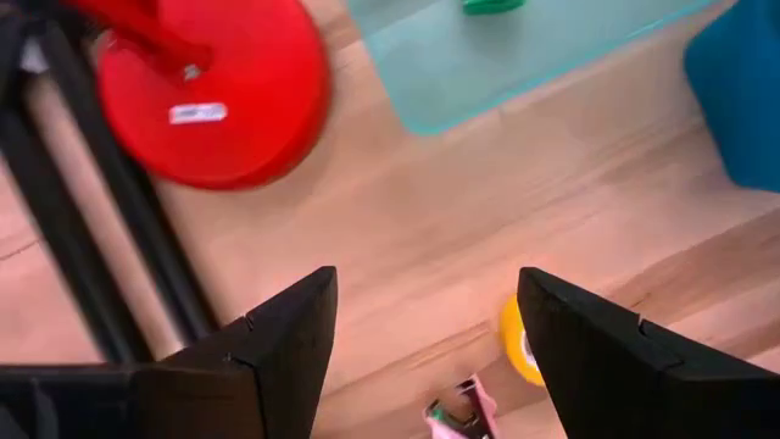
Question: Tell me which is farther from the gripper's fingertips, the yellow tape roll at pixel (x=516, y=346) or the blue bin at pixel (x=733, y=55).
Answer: the blue bin

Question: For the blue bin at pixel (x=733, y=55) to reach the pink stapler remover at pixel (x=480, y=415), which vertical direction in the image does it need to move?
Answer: down

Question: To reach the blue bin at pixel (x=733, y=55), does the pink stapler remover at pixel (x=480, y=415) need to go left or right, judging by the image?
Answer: right

